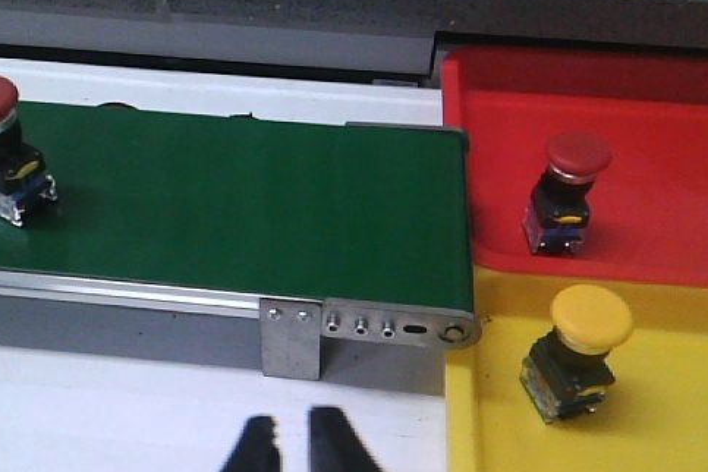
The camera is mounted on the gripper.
- Before I pick it up, is the yellow button located at [592, 320] wider than 5.2 cm?
- no
